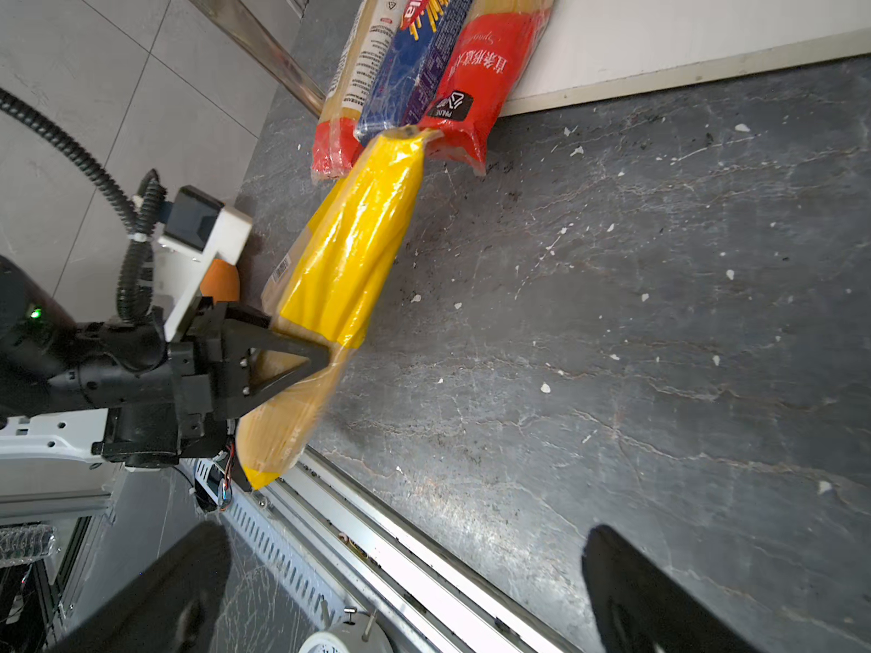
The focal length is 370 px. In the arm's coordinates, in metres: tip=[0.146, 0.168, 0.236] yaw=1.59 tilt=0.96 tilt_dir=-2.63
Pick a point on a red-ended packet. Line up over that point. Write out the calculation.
Red-ended packet: pixel (506, 23)
Going straight down, the gripper lands at: (572, 490)
Gap right in the picture ~ 0.018 m, ignoring height (the point only appears left of the landing spot because of the viewpoint)
Gap up in the picture ~ 0.316 m
Picture right, in the arm's axes = (cos(yaw), sin(yaw)) = (cos(1.59), sin(1.59)) = (-0.019, 1.000)
Picture up, in the arm's axes = (-sin(yaw), cos(yaw)) = (-1.000, -0.019)
Move = gap right * picture right + gap up * picture up = 0.018 * (-0.019, 1.000) + 0.316 * (-1.000, -0.019) = (-0.316, 0.012) m
Target = tip + move = (0.146, 0.168) + (-0.316, 0.012) = (-0.170, 0.180) m
Length of the move = sqrt((-0.316)**2 + 0.012**2) = 0.316 m
Already lined up (within 0.02 m)? 0.316 >= 0.02, so no
